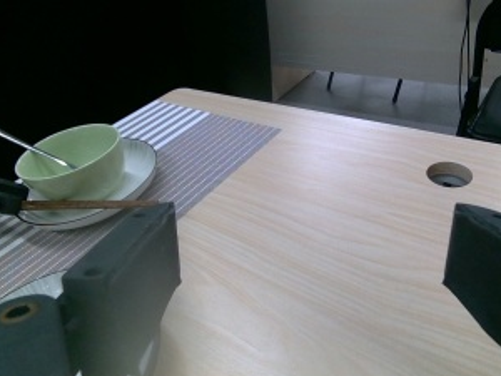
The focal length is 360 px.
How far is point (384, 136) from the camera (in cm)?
50.0
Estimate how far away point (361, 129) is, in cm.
52.0
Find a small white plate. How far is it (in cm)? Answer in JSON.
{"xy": [55, 221], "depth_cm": 42.9}
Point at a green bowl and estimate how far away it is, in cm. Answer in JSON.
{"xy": [87, 146], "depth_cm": 48.3}
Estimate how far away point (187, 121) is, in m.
0.617
